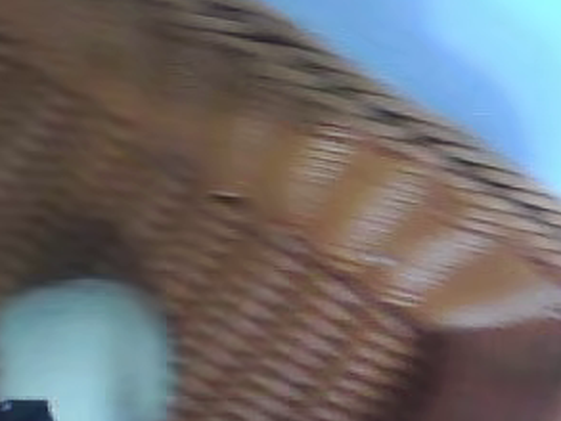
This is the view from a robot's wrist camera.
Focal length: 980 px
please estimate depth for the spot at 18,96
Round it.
29 centimeters.
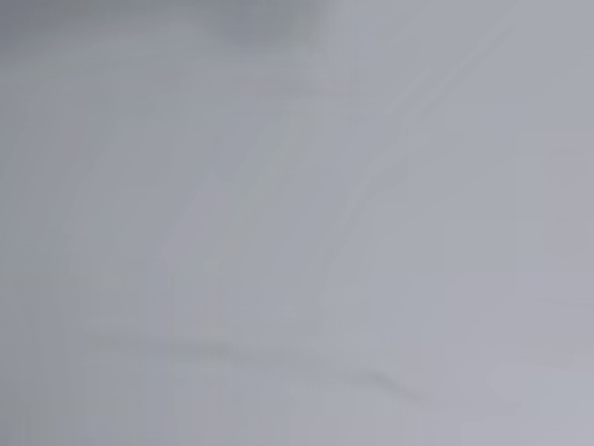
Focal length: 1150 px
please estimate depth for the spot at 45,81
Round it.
30 centimeters.
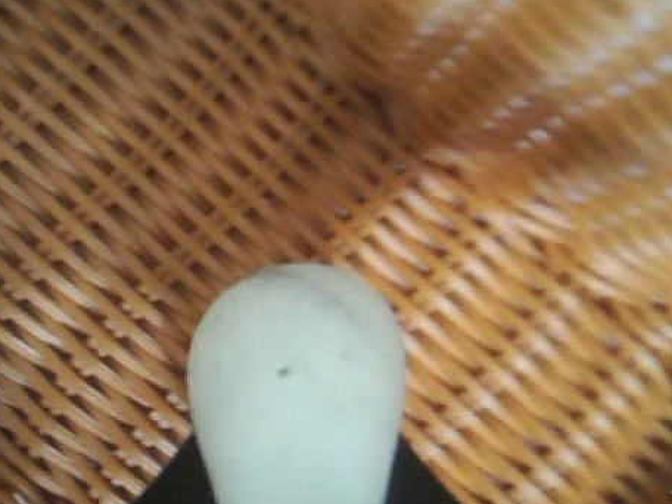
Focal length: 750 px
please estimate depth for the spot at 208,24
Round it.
15 centimeters.
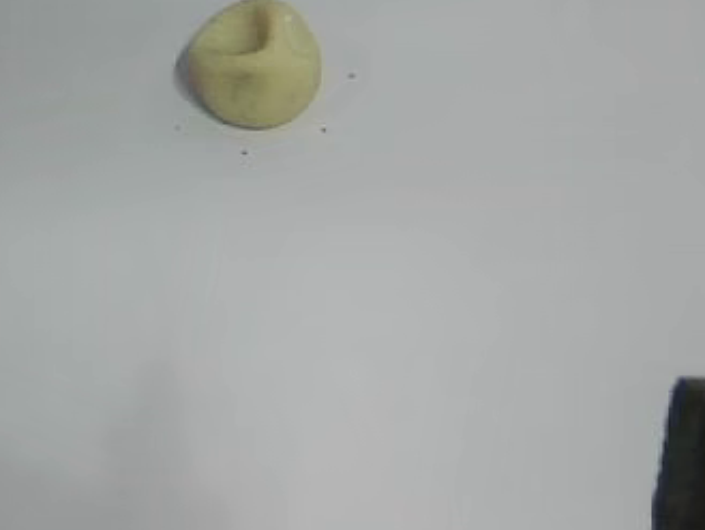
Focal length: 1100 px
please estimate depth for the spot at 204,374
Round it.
42 centimeters.
